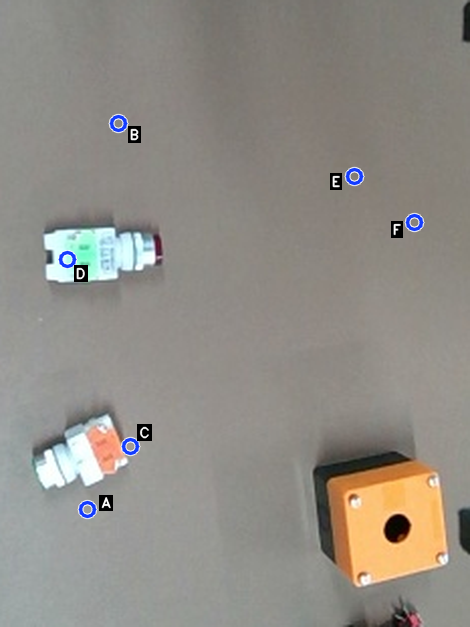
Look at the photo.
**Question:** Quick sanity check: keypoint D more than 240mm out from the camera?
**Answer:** yes

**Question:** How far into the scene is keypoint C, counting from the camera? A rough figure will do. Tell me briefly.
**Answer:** I'd estimate 600mm.

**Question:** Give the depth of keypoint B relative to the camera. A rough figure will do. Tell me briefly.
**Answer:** 575mm.

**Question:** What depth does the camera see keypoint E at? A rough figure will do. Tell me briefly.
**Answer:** It's about 631mm away.

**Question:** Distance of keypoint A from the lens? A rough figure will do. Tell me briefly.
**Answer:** Roughly 595mm from the viewpoint.

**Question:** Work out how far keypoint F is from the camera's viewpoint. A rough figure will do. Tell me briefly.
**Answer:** 650mm or so.

